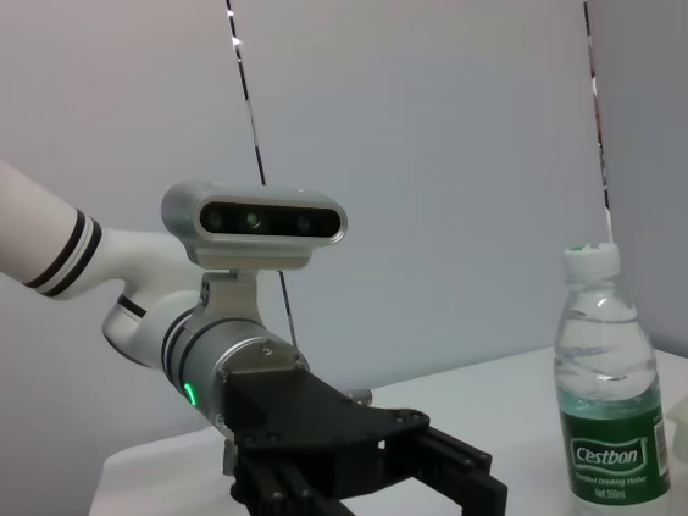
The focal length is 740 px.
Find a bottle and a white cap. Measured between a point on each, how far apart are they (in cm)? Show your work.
Bottle: at (605, 359), depth ≈ 42.7 cm
White cap: at (587, 261), depth ≈ 42.1 cm
Difference in the image plane ≈ 5.7 cm
Depth difference = 42.7 − 42.1 = 0.6 cm
Total distance = √(difference in the image plane² + depth difference²) = √(5.7² + 0.6²) = 5.7 cm
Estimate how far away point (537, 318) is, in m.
0.907
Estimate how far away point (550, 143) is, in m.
0.875
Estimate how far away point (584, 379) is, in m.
0.430
